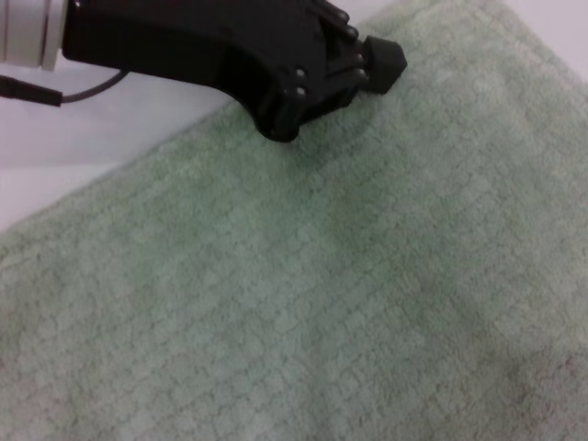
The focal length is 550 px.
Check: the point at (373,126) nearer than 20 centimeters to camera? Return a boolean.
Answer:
false
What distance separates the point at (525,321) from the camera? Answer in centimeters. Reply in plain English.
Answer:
The distance from the camera to the point at (525,321) is 21.7 centimeters.
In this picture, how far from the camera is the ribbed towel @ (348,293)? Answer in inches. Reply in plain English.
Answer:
The ribbed towel @ (348,293) has a depth from the camera of 8.8 inches.
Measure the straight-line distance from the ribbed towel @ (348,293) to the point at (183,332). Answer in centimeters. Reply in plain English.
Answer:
Going straight from the ribbed towel @ (348,293) to the point at (183,332) covers 6.7 centimeters.
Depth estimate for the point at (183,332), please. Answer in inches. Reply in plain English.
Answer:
The point at (183,332) sits 8.7 inches from the camera.
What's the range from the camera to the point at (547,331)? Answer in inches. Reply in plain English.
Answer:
In this image, the depth of the point at (547,331) is roughly 8.5 inches.
